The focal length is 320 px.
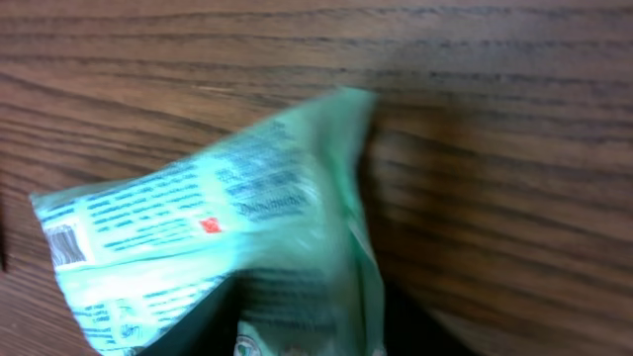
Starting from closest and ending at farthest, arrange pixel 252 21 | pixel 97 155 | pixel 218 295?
pixel 218 295 → pixel 252 21 → pixel 97 155

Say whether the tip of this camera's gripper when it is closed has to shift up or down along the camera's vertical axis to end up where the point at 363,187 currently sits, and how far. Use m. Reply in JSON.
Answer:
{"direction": "up", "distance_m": 0.032}

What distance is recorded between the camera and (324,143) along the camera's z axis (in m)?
0.09

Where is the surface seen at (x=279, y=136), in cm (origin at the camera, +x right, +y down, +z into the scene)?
(-0.9, -1.1, 8.5)

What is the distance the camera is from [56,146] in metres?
0.13

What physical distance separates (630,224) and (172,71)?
5.58 inches

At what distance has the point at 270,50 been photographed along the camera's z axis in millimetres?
100

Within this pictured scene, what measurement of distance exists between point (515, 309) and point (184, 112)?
12.2 cm

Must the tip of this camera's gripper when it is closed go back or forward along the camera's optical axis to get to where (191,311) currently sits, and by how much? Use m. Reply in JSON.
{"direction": "back", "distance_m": 0.025}

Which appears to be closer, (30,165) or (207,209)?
(207,209)

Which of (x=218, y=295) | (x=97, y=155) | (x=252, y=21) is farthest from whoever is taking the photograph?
(x=97, y=155)

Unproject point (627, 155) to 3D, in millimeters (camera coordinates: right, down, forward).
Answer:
(79, -5, 80)

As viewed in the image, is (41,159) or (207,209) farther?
(41,159)

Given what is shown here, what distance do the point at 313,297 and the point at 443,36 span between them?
79 millimetres

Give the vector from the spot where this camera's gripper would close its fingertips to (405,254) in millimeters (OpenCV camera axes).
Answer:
(28, -11, 4)

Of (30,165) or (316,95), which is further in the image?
(30,165)

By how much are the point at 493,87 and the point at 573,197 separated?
0.04 m

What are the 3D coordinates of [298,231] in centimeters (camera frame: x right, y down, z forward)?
(-0.4, 1.4, 8.5)

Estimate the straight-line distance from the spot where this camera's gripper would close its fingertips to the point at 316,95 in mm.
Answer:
60

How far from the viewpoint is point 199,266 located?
0.09 metres

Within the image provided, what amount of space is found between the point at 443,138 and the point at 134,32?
10.9 cm

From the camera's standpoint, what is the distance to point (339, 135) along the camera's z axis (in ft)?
0.30

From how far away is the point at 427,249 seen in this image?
9.7 cm

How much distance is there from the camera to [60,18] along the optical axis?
118mm

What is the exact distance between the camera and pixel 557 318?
91mm

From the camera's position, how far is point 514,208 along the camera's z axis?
89mm
